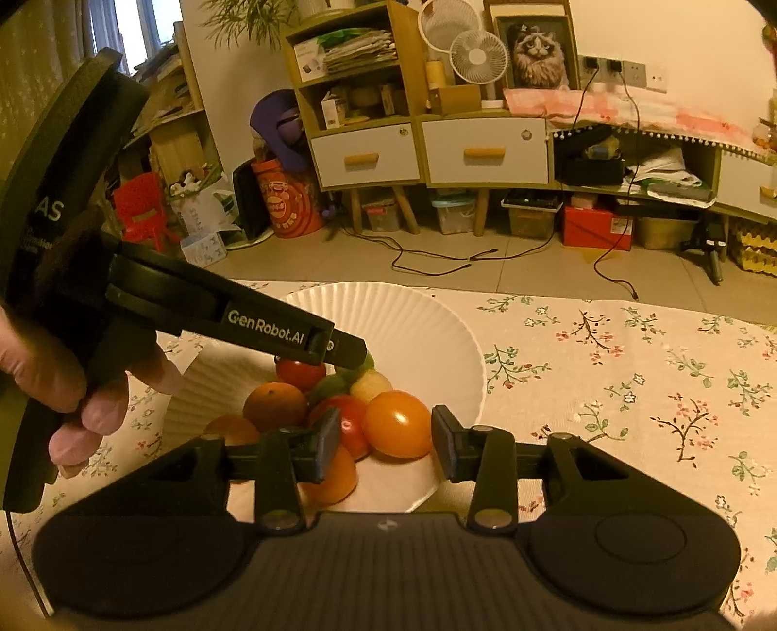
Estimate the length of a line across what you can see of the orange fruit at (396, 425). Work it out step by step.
Physical span ≈ 3.5 cm
Opposite edges: (395, 389), (398, 461)
Span in the image = √((398 − 395)² + (461 − 389)²) = 72 px
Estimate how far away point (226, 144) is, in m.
1.54
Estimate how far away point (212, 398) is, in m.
0.24
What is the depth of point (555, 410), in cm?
20.5
